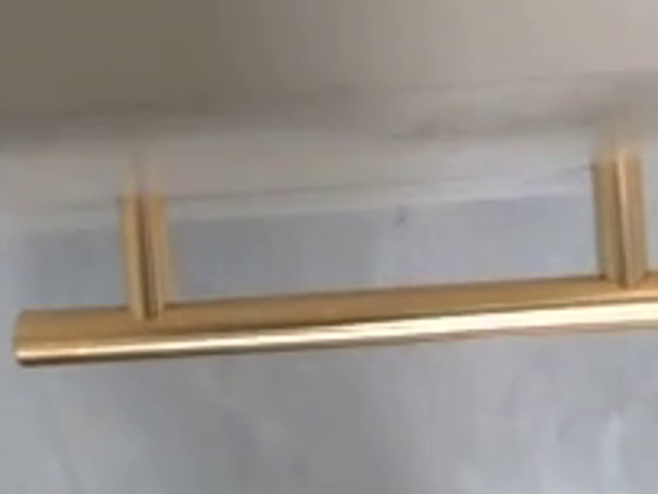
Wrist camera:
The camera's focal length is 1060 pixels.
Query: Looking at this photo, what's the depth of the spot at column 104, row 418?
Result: The spot at column 104, row 418 appears at a camera distance of 291 millimetres.
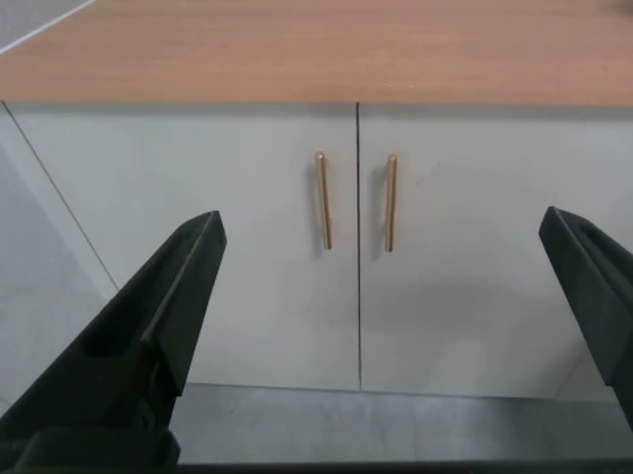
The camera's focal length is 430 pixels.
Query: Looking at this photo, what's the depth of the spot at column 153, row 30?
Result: The spot at column 153, row 30 appears at a camera distance of 625 millimetres.
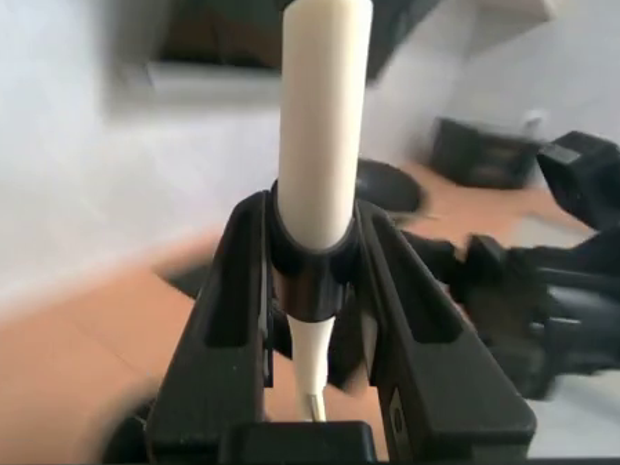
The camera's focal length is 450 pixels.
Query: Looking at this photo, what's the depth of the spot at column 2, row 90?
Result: The spot at column 2, row 90 appears at a camera distance of 592 millimetres.
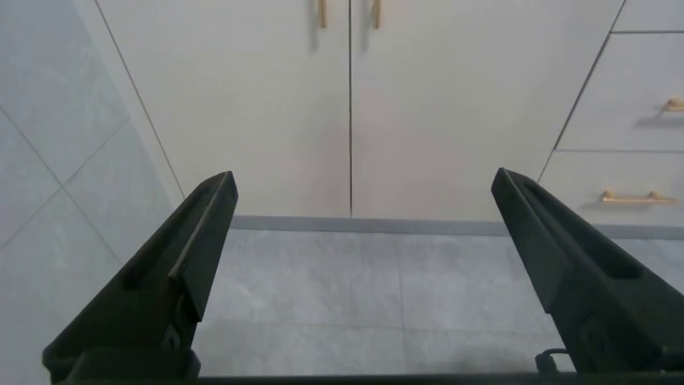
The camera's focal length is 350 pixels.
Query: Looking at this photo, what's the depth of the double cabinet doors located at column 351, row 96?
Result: The double cabinet doors located at column 351, row 96 appears at a camera distance of 662 millimetres.
